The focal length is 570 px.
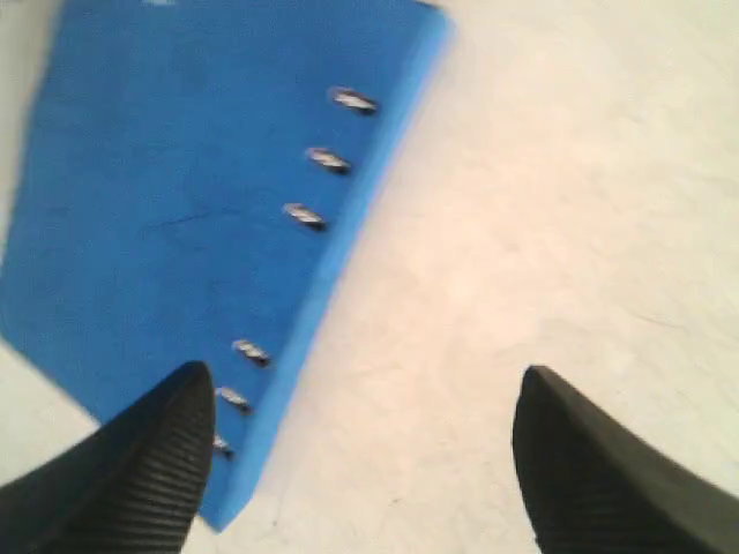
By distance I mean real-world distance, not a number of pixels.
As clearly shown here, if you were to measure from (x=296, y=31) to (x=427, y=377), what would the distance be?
120 mm

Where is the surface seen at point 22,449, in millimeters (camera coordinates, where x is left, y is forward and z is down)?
(174, 289, 99)

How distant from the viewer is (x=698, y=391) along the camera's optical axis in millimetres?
160

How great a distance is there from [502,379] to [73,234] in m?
0.175

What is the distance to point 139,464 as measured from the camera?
85 millimetres

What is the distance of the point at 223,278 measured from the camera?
197 mm

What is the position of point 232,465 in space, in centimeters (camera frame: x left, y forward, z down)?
(4.8, 20.5, 7.6)

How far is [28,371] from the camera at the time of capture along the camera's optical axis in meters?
0.279

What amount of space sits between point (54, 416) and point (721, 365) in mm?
277

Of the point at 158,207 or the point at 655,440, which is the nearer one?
the point at 655,440

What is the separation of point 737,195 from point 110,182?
0.678ft

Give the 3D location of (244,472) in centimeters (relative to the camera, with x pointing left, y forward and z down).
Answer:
(4.5, 20.9, 8.0)

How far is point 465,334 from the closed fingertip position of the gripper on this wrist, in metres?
0.073

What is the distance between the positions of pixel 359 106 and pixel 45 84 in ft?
0.478

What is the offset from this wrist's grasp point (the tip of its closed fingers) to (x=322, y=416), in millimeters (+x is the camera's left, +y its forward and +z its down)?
(16, 92, 29)

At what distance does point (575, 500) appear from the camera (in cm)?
9.0

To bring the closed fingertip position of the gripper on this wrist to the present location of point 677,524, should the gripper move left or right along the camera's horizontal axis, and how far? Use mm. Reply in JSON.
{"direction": "right", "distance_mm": 36}

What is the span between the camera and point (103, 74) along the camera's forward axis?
0.216 metres

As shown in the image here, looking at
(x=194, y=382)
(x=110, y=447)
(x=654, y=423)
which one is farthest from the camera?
(x=654, y=423)

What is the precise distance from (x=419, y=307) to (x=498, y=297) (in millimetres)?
27

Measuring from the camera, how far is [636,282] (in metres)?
0.163

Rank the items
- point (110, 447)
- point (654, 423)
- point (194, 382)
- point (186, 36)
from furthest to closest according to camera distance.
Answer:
point (186, 36) > point (654, 423) > point (194, 382) > point (110, 447)

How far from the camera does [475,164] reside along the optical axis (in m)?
0.179

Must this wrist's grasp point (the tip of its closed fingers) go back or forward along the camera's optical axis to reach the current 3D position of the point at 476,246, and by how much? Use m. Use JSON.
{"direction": "forward", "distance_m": 0.061}

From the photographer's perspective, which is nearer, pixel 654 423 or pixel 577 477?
pixel 577 477

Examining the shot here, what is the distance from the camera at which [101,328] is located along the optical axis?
0.747 feet

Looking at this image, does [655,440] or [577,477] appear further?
[655,440]
